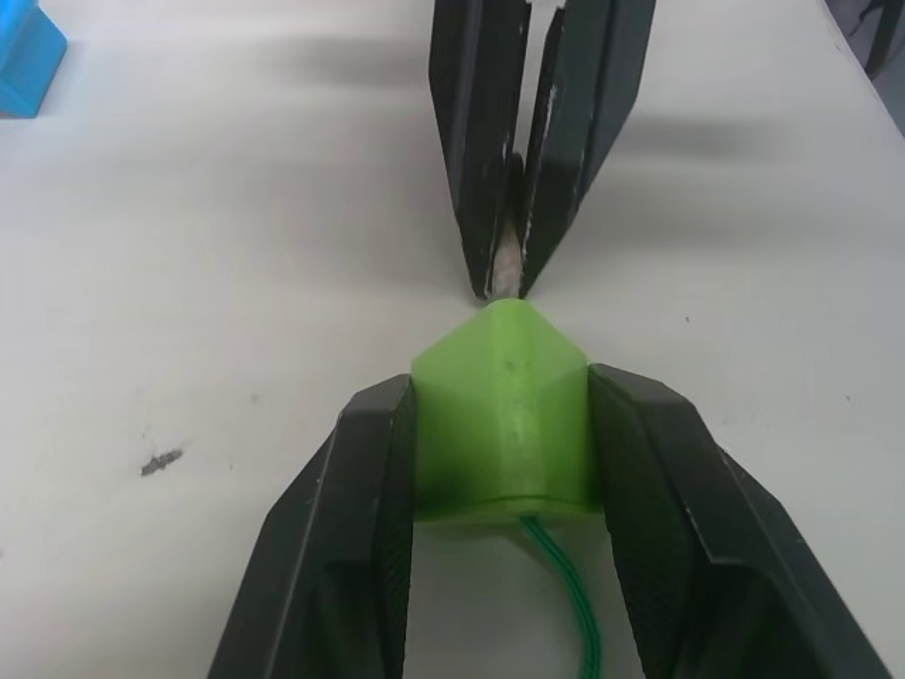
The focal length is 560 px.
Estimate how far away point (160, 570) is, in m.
0.091
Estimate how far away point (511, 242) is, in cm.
10.2
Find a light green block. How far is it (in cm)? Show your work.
Location: (504, 409)
Edge pixels: (494, 303), (509, 517)
Size in pixels = sqrt((509 - 494)**2 + (517 - 303)**2) = 215 px
Real size ~ 3.3 cm
Distance from the camera = focal length * real size / size in pixels = 560 * 3.3 / 215 = 8.6 cm
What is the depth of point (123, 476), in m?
0.098
